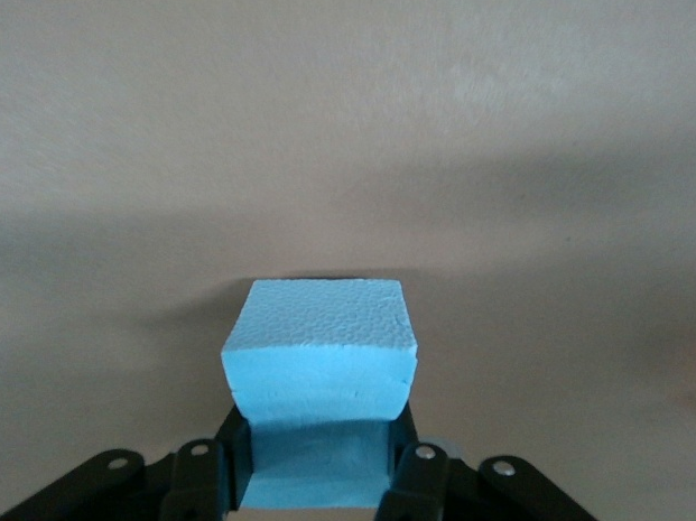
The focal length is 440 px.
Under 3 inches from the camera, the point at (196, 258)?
Nope
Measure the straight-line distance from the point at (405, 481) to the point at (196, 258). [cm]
11.2 centimetres
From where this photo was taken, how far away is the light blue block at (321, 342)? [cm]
11.8 centimetres
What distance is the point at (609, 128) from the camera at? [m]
0.166 metres
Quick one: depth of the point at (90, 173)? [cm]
15.7 centimetres
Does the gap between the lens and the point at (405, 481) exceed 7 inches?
Nope
